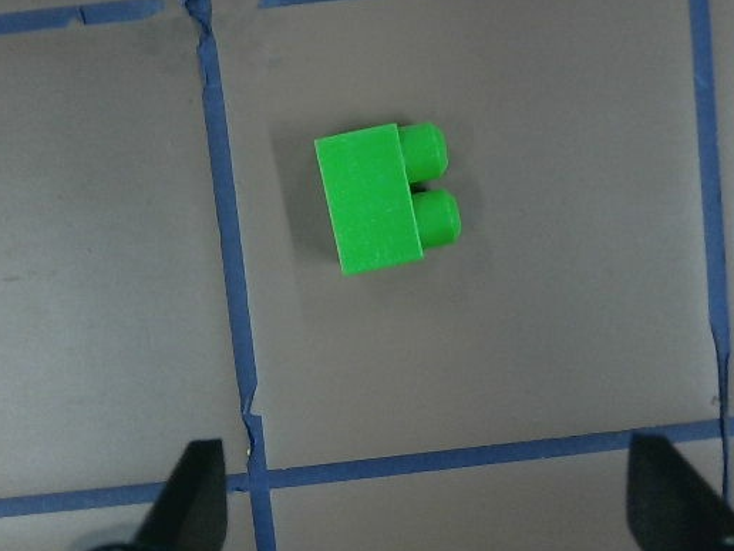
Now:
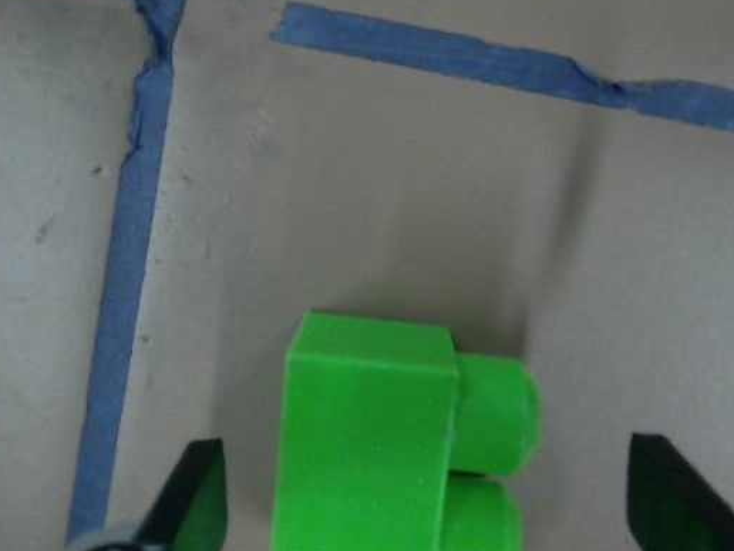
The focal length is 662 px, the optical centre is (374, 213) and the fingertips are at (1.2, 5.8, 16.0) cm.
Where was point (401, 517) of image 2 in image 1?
[392, 200]
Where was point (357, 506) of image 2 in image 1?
[371, 203]
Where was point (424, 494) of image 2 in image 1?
[399, 185]
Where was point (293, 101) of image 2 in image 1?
[279, 35]
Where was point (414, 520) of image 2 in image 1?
[399, 200]
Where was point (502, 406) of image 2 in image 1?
[423, 139]
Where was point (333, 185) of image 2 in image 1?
[312, 70]
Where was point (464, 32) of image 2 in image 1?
out of view
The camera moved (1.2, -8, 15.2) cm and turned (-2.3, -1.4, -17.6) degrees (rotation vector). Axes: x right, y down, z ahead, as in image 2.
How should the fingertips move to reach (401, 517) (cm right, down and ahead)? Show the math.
Match in image 1: (392, 200)
Lens distortion: small
With the camera's turn undone = (392, 200) rotated by (2.3, 1.4, 17.6) degrees = (415, 182)
Disparity in y = 182 - 517 = -335 px
Pixels from centre = 182 - 213 = -31 px
Depth = (focal length · move down - pixels from centre · move ahead) / disparity = (662 · (-8) - (-31) · 15.2) / (-335) = (-5296 - (-471.2)) / (-335) = -4824.8 / (-335) = 14.4 cm
Right of the camera = (x - centre x) · depth / focal length = (401 - 374) · 14.4 / 662 = 0.6 cm
Down from the camera = (y - centre y) · depth / focal length = (517 - 213) · 14.4 / 662 = 6.6 cm
Offset = (right, down, depth) - fingertips = (0.6, 6.6, 14.4) - (1.2, 5.8, 16.0) = (-0.6, 0.8, -1.6) cm
Between the fingers? yes
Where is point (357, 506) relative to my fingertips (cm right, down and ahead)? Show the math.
Match in image 1: (371, 203)
Lens distortion: small
With the camera's turn undone = (371, 203) rotated by (2.3, 1.4, 17.6) degrees = (394, 179)
Disparity in y = 179 - 506 = -327 px
Pixels from centre = 179 - 213 = -34 px
Depth = (focal length · move down - pixels from centre · move ahead) / disparity = (662 · (-8) - (-34) · 15.2) / (-327) = (-5296 - (-516.8)) / (-327) = -4779.2 / (-327) = 14.6 cm
Right of the camera = (x - centre x) · depth / focal length = (357 - 374) · 14.6 / 662 = -0.4 cm
Down from the camera = (y - centre y) · depth / focal length = (506 - 213) · 14.6 / 662 = 6.5 cm
Offset = (right, down, depth) - fingertips = (-0.4, 6.5, 14.6) - (1.2, 5.8, 16.0) = (-1.6, 0.7, -1.4) cm
Between the fingers? yes
